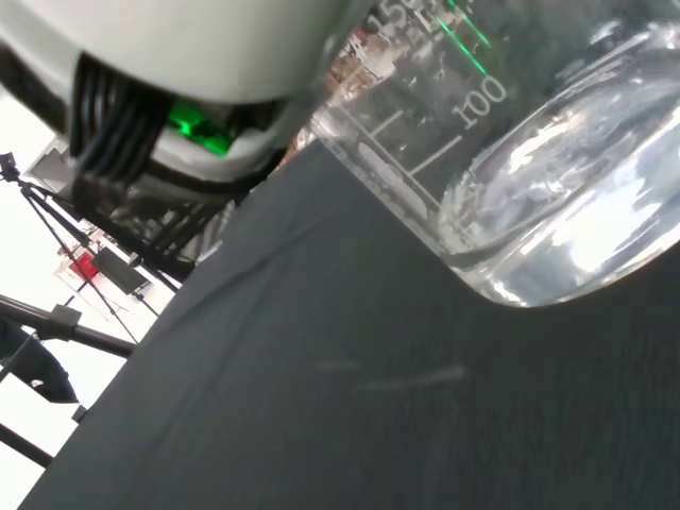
[request] Less than 400 mm from the camera: is that where point [250, 462] is? Return a boolean.
[reply] true
[request] Give a pixel on a black cloth, and its distance along the optical axis in mm. Answer 'n/a' if you can't see it.
[reply] [320, 404], 301 mm
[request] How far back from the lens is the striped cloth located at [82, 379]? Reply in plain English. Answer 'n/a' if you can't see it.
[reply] n/a
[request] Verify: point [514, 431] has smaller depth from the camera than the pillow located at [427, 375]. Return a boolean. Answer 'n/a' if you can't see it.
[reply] n/a
